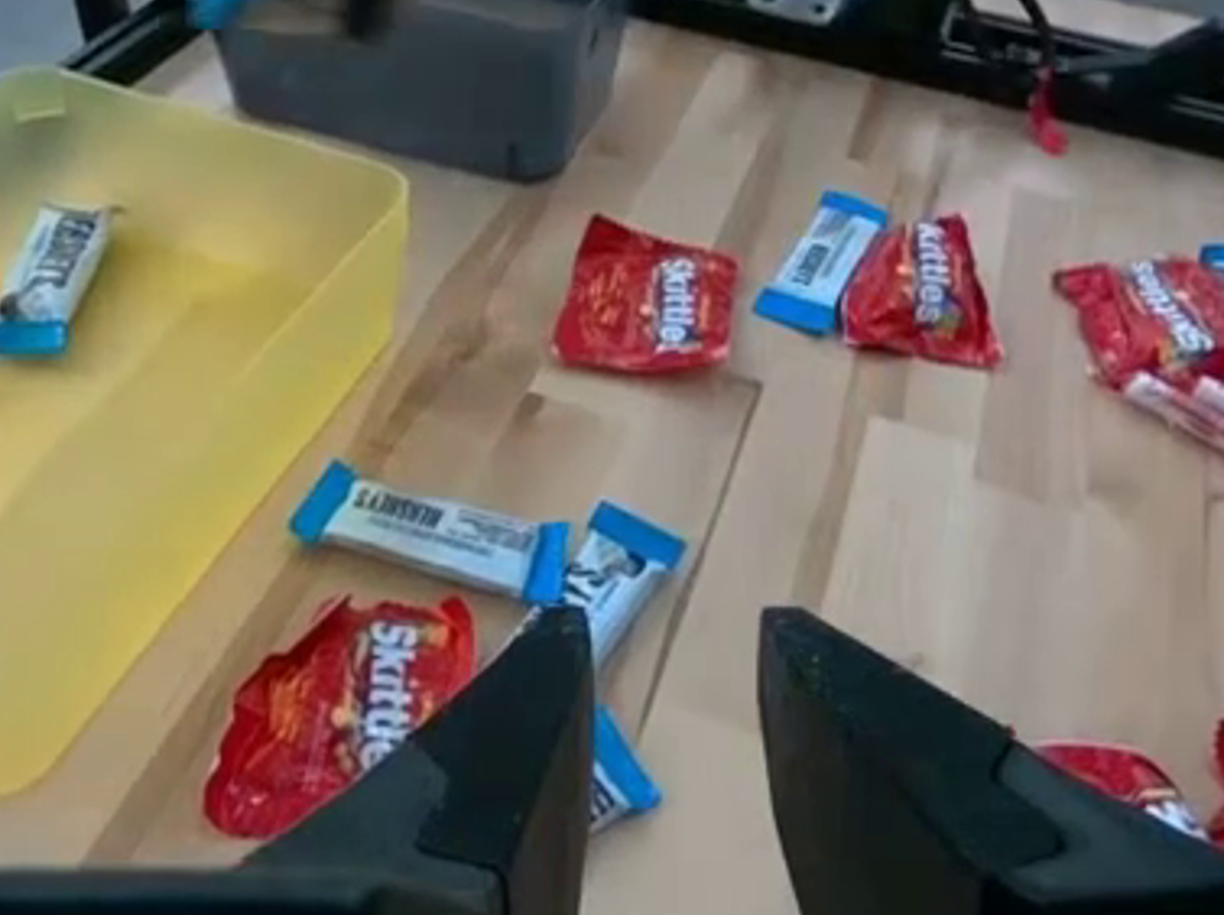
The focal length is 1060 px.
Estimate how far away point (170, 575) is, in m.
0.33
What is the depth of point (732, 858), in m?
0.30
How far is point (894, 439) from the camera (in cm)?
41.6
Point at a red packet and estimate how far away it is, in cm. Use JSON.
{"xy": [355, 686], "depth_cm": 31.6}
